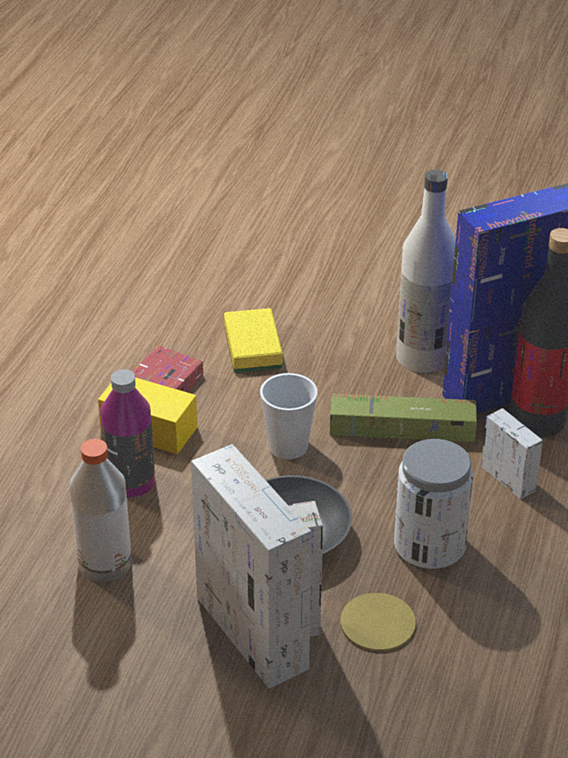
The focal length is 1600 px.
Of the cup at [288, 413] and the surface at [391, 156], the more distant from the viewpoint is the surface at [391, 156].
The distance from the camera to the coaster at [378, 622] is 188 cm.
Seen from the camera, the bottle at [100, 515] lies at a depth of 186 cm.
From the camera's viewpoint, the farther of the box at [252, 564] and the surface at [163, 422] is the surface at [163, 422].
Comparing the surface at [437, 8] and the surface at [146, 477], the more distant object is the surface at [437, 8].
The surface at [517, 350] sits 210 cm from the camera.
The estimated depth of the surface at [31, 33] from the camera is 302 cm.
